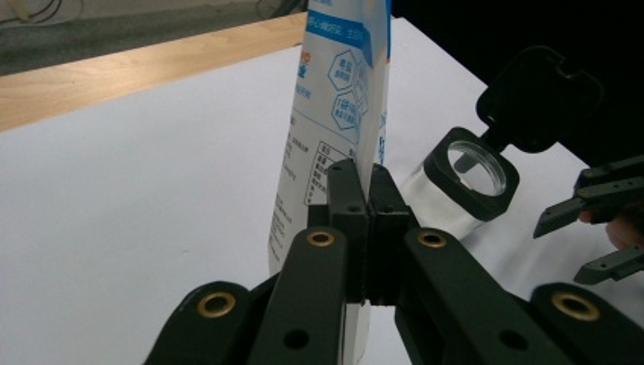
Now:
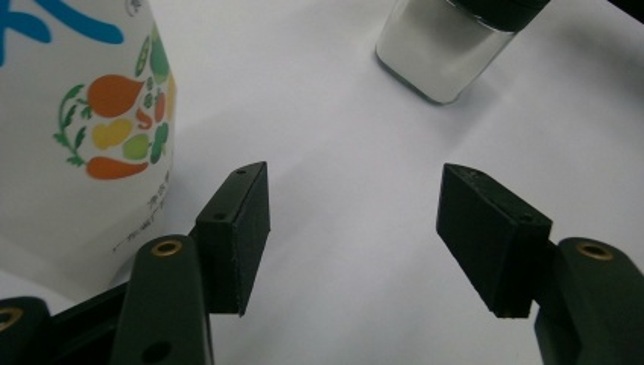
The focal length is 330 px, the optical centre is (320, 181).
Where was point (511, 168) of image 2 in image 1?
hidden
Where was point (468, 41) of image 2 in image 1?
[456, 219]
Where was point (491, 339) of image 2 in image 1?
out of view
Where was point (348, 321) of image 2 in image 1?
out of view
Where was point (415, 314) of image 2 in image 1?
out of view
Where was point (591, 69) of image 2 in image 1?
hidden
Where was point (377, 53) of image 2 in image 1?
hidden
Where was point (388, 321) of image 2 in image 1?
out of view
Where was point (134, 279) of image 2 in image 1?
on the gripper
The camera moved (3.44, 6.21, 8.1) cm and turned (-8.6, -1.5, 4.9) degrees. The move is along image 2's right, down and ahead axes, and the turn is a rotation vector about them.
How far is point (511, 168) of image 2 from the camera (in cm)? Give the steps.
Match in image 1: hidden, so can't triangulate
Depth ~ 22.2 cm
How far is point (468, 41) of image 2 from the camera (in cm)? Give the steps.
Match in image 1: (456, 219)
Lens distortion: small
Corrected for the turn = (456, 219) rotated by (8.6, 1.5, -4.9) degrees = (466, 157)
Shift in y = 157 - 41 = 116 px
Pixels from centre = 157 - 181 = -24 px
Depth = (focal length * move down - pixels from centre * move ahead) / shift = (330 * 6.21 - (-24) * 8.1) / 116 = (2049.3 - (-194.4)) / 116 = 2243.7 / 116 = 19.3 cm
